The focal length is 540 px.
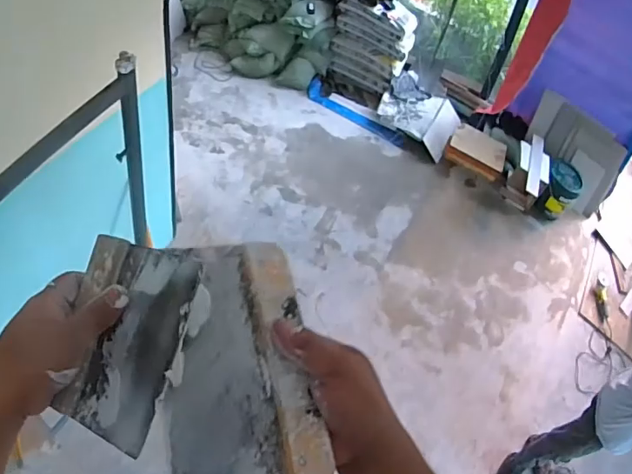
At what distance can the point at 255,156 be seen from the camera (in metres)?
2.980

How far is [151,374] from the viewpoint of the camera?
345 mm

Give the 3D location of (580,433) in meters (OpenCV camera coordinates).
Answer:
(1.107, 0.703, 1.822)

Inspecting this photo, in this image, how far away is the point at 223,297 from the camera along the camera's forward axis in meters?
0.399

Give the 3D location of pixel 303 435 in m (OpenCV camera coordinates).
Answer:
(-0.003, 0.138, 0.360)

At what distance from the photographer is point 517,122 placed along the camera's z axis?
3.379 metres

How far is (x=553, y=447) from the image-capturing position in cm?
187.9

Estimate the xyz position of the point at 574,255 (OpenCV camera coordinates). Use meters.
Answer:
(1.618, 0.078, 2.991)

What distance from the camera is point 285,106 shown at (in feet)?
10.921

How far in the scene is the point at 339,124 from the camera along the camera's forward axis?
3.259m

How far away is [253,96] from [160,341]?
9.957ft

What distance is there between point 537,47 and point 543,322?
1671mm

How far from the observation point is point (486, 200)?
3018mm

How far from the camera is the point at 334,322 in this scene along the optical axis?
2.502 m
